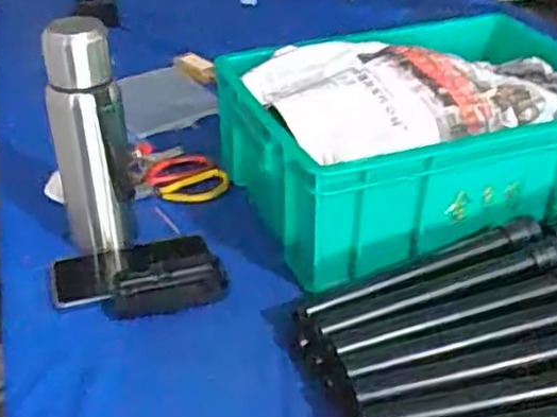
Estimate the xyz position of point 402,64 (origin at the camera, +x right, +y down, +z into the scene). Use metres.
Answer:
(0.132, -0.159, 0.784)

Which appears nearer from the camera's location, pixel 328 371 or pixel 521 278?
pixel 328 371

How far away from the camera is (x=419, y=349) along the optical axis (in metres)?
0.581

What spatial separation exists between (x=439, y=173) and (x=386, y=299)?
13.0cm

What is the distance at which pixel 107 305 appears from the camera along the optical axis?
675 mm

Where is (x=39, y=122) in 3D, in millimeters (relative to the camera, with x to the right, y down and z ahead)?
(-420, -152, 1212)

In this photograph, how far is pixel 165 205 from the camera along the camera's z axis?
0.831 metres

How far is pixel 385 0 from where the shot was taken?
150.4 centimetres

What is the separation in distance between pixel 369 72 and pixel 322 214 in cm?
19.6

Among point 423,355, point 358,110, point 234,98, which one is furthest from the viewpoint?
point 234,98

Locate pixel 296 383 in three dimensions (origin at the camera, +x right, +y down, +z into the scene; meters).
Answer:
(0.012, 0.139, 0.577)

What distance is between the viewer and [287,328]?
633 mm

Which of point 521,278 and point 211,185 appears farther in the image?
point 211,185

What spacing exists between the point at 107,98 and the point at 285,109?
6.90 inches

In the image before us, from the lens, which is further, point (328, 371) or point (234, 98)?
point (234, 98)

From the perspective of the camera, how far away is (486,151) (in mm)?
678

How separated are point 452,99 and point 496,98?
0.056 meters

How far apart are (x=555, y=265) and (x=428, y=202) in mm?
122

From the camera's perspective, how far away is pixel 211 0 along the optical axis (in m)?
1.504

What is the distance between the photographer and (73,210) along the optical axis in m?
0.729

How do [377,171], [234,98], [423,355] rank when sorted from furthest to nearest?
1. [234,98]
2. [377,171]
3. [423,355]

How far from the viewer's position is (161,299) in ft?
2.239

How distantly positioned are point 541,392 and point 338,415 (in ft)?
0.489
